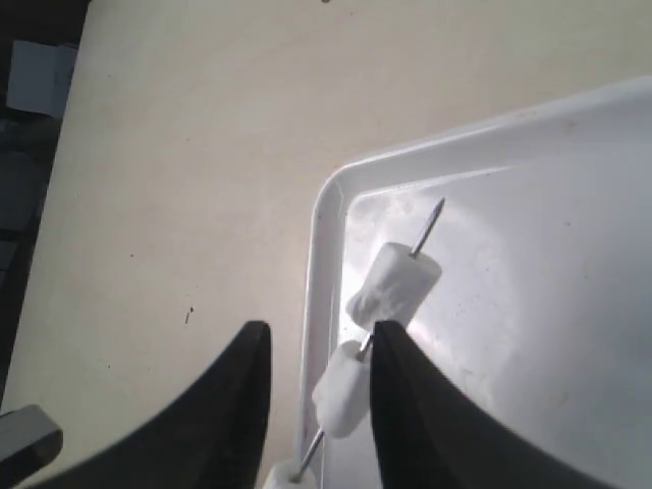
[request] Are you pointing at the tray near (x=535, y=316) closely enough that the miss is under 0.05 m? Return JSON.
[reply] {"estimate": false}
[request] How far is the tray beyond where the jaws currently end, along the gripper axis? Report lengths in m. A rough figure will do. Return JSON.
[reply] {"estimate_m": 0.05}
